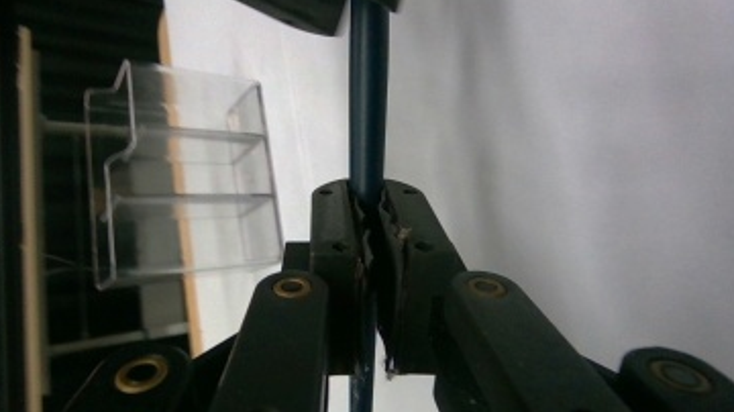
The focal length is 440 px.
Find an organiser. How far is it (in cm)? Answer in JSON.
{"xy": [186, 219], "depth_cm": 25.5}
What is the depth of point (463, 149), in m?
0.17
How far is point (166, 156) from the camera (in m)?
0.26
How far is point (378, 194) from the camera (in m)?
0.09
